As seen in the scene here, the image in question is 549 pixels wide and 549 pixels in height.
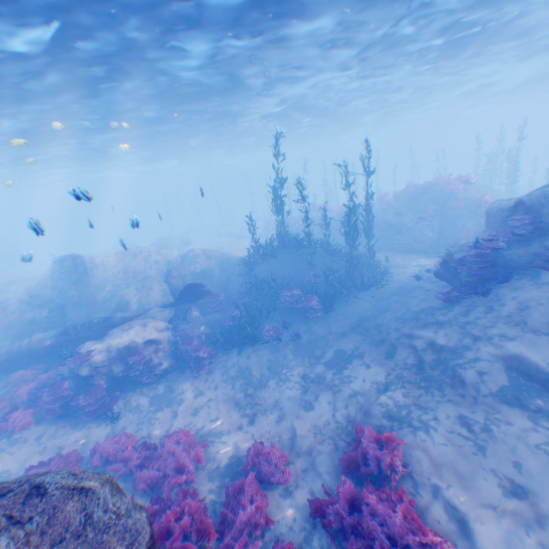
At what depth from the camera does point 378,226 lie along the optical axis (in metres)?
22.5

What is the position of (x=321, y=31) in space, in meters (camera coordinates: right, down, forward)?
(2.25, -11.72, 13.23)

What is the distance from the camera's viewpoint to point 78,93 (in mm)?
15586

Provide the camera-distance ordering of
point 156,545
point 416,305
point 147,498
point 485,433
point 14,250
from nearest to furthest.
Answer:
point 156,545, point 485,433, point 147,498, point 416,305, point 14,250

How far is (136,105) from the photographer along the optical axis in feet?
62.1

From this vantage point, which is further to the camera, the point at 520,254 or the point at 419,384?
the point at 520,254

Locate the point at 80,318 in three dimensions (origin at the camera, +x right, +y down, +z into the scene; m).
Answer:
(-11.07, 2.52, 15.63)

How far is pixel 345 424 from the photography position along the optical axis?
8062 mm

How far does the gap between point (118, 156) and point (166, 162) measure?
1358 cm

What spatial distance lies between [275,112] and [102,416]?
2779 centimetres

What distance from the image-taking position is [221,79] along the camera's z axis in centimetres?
1688

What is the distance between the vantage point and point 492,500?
5.15 meters

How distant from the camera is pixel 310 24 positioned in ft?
40.9

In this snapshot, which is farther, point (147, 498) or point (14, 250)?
point (14, 250)

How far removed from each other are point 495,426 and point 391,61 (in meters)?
22.0

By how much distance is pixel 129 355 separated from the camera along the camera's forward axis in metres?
11.9

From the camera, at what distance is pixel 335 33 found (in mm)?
13703

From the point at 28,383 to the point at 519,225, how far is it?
20.6 metres

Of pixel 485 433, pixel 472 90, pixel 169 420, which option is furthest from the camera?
pixel 472 90

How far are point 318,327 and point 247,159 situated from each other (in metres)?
60.9

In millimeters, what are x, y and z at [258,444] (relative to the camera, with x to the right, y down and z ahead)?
(-453, 4856, 7828)

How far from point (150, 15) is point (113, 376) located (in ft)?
46.8

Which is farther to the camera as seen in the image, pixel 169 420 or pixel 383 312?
pixel 383 312
